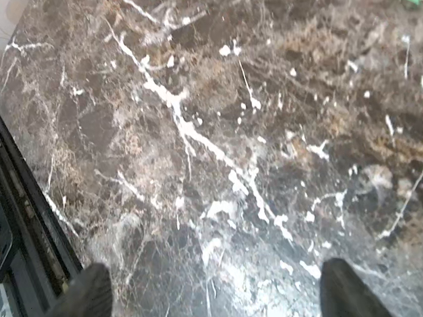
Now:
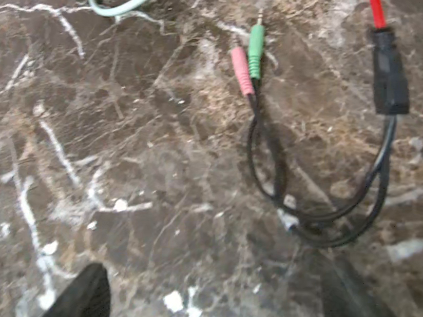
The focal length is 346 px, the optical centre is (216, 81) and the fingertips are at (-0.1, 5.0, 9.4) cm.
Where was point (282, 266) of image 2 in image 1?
[285, 8]
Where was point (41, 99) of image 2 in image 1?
out of view
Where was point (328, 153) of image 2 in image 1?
out of view
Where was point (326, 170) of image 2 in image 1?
out of view
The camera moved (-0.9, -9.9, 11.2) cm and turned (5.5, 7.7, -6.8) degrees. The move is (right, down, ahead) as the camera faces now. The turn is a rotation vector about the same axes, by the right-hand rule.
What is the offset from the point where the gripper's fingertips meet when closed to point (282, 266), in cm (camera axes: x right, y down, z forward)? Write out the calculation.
Same point in image 1: (285, 8)
Lens distortion: small, but non-square pixels can throw off triangulation
Depth by eye ~ 15.5 cm
Right of the camera ~ 2.9 cm
Down from the camera ~ 7.8 cm
From the fingertips = (right, down, depth) - fingertips = (2.9, 7.8, 15.5) - (-0.1, 5.0, 9.4) = (3.0, 2.8, 6.1) cm
Is that point where the fingertips would close? no
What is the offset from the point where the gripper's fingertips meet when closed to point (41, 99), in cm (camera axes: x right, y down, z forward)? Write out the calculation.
Same point in image 1: out of view, so can't triangulate
Depth by eye ~ 30.4 cm
Right of the camera = (x - centre x) * depth / focal length = (41 - 216) * 30.4 / 346 = -15.4 cm
Down from the camera = (y - centre y) * depth / focal length = (99 - 81) * 30.4 / 346 = 1.6 cm
From the fingertips = (right, down, depth) - fingertips = (-15.4, 1.6, 30.4) - (-0.1, 5.0, 9.4) = (-15.3, -3.4, 21.0) cm
Is that point where the fingertips would close? no
